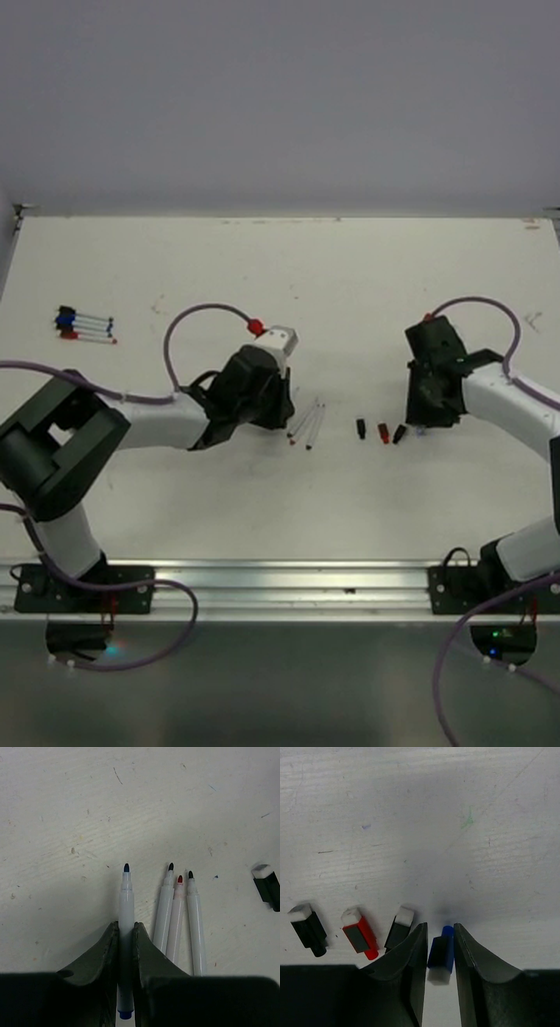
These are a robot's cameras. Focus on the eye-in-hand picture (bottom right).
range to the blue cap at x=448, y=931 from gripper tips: 16mm
